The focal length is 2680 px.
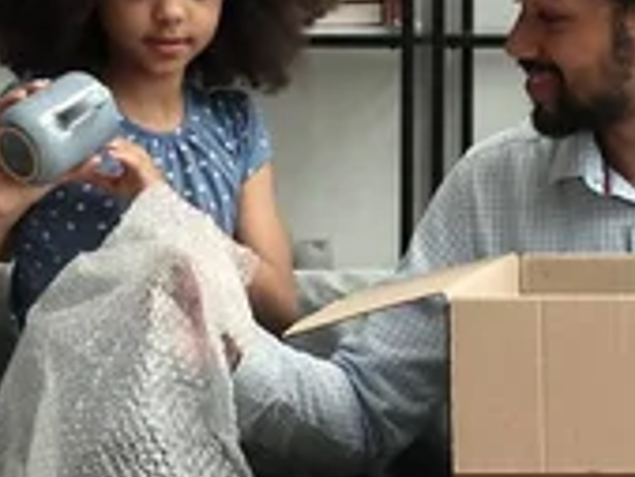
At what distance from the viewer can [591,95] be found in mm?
2364

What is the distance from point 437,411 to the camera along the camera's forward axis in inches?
96.1

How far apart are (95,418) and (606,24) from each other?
22.6 inches

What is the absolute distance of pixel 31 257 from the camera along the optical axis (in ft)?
8.12

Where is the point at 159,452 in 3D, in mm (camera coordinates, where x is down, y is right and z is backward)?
(172, -126, -2187)

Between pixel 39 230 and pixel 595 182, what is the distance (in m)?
0.51

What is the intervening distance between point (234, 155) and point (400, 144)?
7.38 ft

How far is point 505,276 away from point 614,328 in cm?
28

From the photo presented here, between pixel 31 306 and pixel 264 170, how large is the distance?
30 centimetres

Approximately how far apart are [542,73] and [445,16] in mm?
2311

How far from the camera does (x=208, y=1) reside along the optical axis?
8.19 feet

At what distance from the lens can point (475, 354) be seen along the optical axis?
1.96 metres

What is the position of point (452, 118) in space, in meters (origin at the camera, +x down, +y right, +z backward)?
(-0.22, 0.25, -4.90)

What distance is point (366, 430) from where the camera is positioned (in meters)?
2.38

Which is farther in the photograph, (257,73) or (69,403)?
(257,73)

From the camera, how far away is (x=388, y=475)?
258 cm

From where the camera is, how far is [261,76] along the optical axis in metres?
2.64

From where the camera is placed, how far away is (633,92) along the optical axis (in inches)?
93.6

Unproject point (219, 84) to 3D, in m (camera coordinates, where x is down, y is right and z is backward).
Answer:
(-0.15, -0.09, -2.62)
